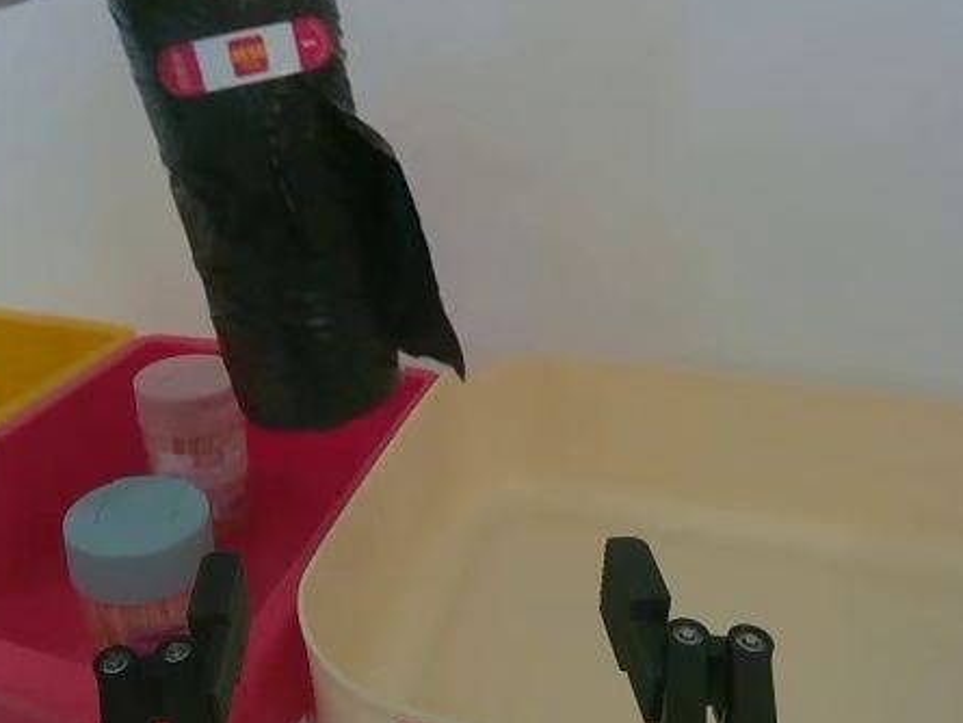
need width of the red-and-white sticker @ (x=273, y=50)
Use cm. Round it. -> Approximately 1 cm.
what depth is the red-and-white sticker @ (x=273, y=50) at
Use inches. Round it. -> 7 in.
